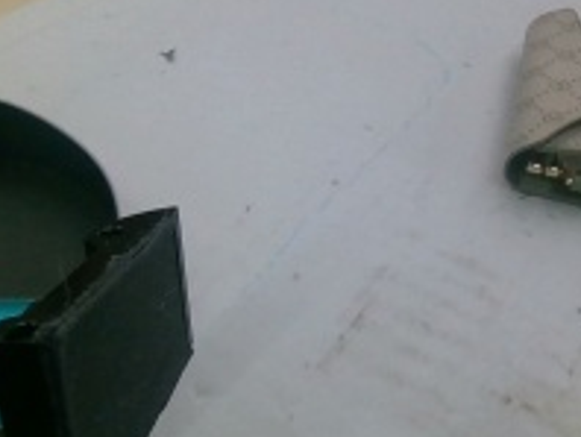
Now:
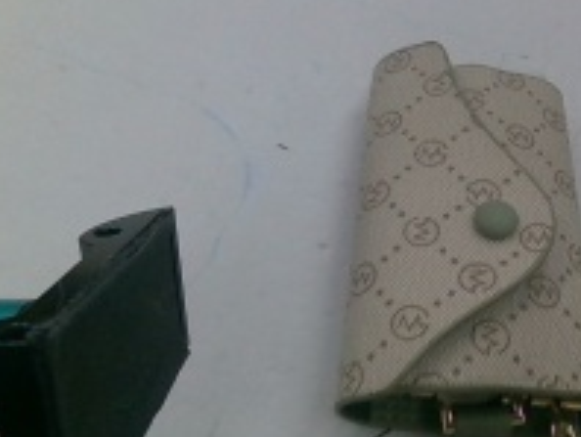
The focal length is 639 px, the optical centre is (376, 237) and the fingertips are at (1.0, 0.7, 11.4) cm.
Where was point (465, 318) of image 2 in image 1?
out of view
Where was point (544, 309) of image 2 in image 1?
out of view
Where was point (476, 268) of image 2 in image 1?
out of view
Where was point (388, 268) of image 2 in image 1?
[541, 98]
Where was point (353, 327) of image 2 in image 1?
[519, 123]
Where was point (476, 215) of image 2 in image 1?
out of view
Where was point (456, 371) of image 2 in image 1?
[577, 144]
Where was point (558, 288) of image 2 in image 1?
out of view
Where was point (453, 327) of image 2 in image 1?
[577, 121]
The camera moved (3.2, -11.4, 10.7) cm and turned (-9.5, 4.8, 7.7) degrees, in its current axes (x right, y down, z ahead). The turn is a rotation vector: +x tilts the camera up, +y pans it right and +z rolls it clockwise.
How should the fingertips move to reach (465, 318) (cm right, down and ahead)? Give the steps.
In image 1: out of view, so can't triangulate
Estimated depth ≈ 13.7 cm
Right of the camera = (x − centre x) × depth ÷ focal length = (465 − 376) × 13.7 ÷ 639 = 1.9 cm
Down from the camera = (y − centre y) × depth ÷ focal length = (318 − 237) × 13.7 ÷ 639 = 1.7 cm
Offset = (right, down, depth) − fingertips = (1.9, 1.7, 13.7) − (1.0, 0.7, 11.4) = (0.9, 1.0, 2.3) cm
Would closing now pinch that exact spot? no
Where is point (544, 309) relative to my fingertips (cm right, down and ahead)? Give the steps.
In image 1: out of view, so can't triangulate
Estimated depth ≈ 14.6 cm
Right of the camera = (x − centre x) × depth ÷ focal length = (544 − 376) × 14.6 ÷ 639 = 3.8 cm
Down from the camera = (y − centre y) × depth ÷ focal length = (309 − 237) × 14.6 ÷ 639 = 1.6 cm
Offset = (right, down, depth) − fingertips = (3.8, 1.6, 14.6) − (1.0, 0.7, 11.4) = (2.8, 0.9, 3.2) cm
Would closing now pinch that exact spot? no
